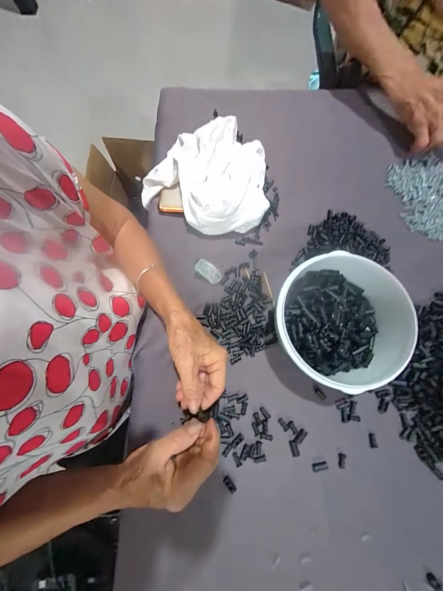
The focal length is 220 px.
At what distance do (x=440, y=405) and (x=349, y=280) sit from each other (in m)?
0.195

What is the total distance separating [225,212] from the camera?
0.324 metres

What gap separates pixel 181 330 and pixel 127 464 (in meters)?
0.149

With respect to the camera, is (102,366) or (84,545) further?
(84,545)

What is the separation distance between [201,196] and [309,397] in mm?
333

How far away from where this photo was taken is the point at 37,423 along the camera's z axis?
0.183 metres

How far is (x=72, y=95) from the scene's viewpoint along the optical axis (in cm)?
94.2

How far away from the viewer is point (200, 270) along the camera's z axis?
0.341 meters

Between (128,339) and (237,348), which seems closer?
(128,339)

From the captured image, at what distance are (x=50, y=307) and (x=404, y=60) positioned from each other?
1.910 feet

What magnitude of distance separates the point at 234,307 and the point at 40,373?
0.238 m

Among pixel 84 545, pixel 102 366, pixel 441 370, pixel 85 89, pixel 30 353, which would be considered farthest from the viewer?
pixel 85 89

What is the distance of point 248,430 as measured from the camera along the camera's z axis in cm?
30.6

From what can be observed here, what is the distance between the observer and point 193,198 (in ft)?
1.086

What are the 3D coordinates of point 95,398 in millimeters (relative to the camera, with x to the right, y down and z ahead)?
(-138, 112, 241)

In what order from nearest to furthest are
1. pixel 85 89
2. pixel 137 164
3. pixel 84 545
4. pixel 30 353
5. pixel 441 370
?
pixel 30 353 < pixel 441 370 < pixel 84 545 < pixel 137 164 < pixel 85 89

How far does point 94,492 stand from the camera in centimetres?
23.1

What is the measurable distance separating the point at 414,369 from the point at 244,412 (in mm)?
243

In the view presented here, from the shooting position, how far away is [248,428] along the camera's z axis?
12.06 inches

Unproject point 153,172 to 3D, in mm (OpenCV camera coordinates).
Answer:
(-117, -212, 381)

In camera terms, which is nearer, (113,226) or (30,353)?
(30,353)

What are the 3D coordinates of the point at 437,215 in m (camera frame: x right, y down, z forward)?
(0.357, -0.132, 0.365)

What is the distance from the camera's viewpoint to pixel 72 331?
8.11 inches
